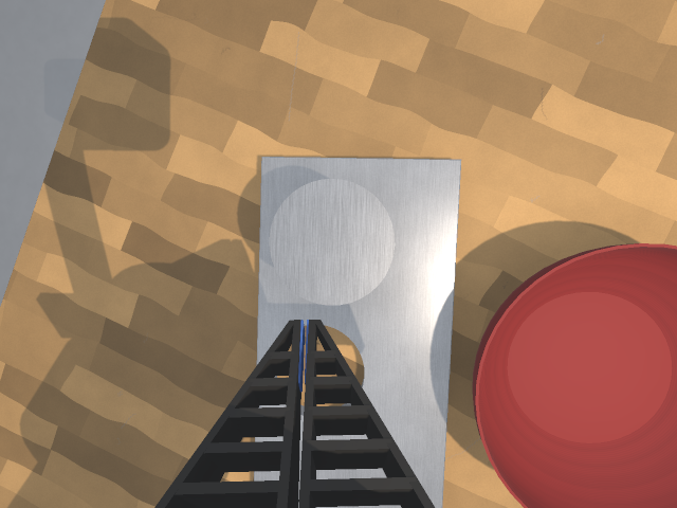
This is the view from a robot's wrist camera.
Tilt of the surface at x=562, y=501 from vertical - 26°
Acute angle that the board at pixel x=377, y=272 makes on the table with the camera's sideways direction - 88°
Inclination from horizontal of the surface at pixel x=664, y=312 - 38°
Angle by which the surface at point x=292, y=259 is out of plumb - 90°
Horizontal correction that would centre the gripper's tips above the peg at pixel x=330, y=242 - 25 mm
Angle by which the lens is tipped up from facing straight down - 7°
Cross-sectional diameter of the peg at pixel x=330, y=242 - 53 mm
